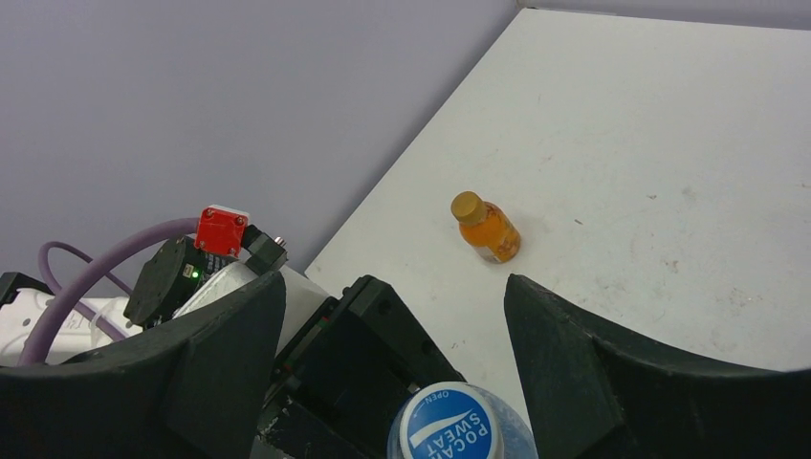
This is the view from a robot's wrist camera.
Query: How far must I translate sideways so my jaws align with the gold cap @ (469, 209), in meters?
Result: 0.087 m right
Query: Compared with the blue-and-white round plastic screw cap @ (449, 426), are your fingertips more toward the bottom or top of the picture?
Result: top
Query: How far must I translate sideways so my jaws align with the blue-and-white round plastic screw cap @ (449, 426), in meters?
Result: 0.016 m right
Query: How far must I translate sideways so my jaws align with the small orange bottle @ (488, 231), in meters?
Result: 0.115 m right
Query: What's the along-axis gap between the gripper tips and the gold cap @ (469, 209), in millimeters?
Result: 272 mm
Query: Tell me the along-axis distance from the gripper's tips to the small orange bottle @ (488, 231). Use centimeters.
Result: 26.4 cm
